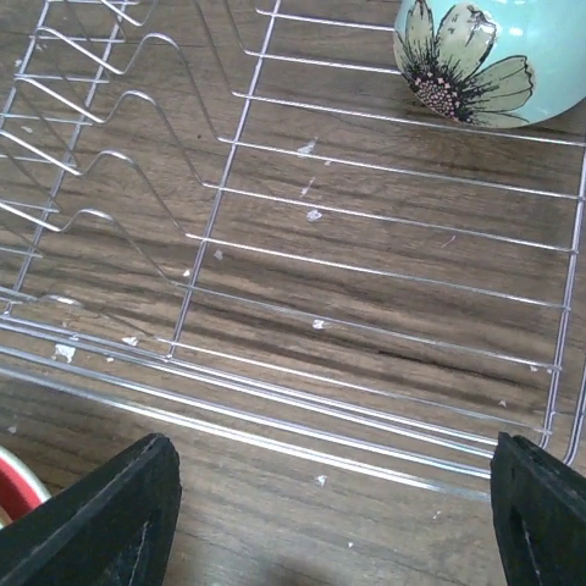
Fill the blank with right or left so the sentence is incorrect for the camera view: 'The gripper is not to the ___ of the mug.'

Left

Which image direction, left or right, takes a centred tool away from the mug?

Left

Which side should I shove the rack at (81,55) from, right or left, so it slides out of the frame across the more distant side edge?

Left

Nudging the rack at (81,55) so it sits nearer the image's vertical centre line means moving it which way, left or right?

Right

